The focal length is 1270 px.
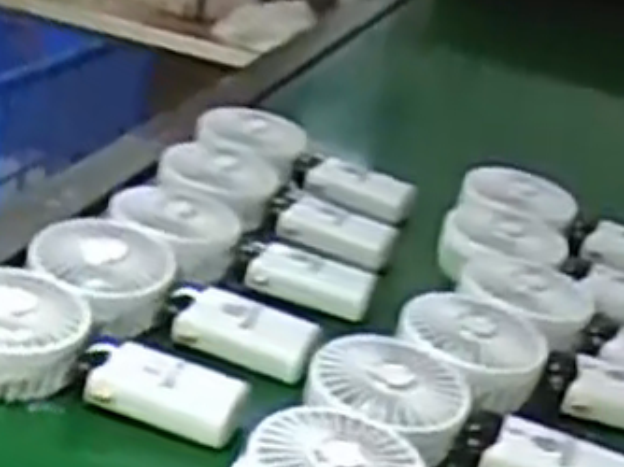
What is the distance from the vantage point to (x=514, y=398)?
0.754 metres

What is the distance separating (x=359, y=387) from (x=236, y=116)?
1.266 ft

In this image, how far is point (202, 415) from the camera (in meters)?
0.679

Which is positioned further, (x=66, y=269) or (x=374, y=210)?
(x=374, y=210)

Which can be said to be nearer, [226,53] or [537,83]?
[226,53]

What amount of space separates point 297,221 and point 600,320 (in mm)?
231

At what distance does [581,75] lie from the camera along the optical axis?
1.968m

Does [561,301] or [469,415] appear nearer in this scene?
[469,415]

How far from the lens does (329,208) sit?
94.7cm

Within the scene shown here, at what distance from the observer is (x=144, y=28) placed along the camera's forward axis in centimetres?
165.4

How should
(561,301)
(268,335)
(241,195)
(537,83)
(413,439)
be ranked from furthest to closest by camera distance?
(537,83), (241,195), (561,301), (268,335), (413,439)

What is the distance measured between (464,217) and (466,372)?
0.742 ft

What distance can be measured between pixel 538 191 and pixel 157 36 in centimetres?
78.7

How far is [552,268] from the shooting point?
2.903ft

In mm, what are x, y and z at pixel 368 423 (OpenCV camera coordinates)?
(30, 99, 660)

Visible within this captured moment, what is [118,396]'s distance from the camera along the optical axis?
2.227ft

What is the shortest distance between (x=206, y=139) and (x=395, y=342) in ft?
1.034

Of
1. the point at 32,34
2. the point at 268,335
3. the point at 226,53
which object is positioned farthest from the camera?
the point at 32,34

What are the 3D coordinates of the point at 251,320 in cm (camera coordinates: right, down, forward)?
(-3.6, 5.2, 75.2)

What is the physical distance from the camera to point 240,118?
40.06 inches

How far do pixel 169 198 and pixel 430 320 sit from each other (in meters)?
0.216

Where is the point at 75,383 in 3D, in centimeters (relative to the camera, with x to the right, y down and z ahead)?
(-13.0, 8.3, 69.5)

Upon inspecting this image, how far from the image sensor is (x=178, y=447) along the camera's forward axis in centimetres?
69.1
